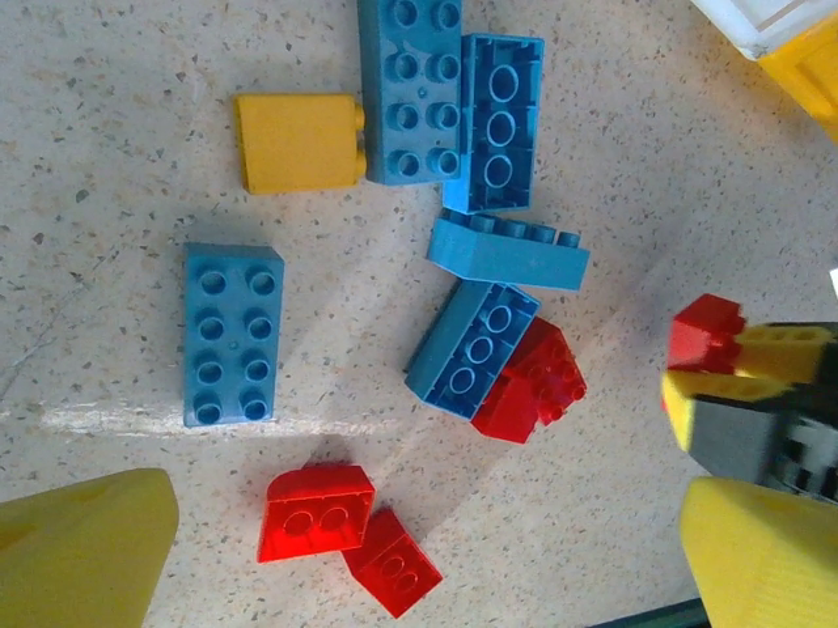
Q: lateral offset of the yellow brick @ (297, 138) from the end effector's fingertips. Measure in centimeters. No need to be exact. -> Should be 4cm left.
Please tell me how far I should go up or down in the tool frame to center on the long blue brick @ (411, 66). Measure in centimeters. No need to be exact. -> It's 7cm up.
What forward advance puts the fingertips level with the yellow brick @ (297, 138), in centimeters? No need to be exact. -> 11cm from the fingertips.
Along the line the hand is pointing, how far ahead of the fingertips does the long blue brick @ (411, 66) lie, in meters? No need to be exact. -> The long blue brick @ (411, 66): 0.12m.
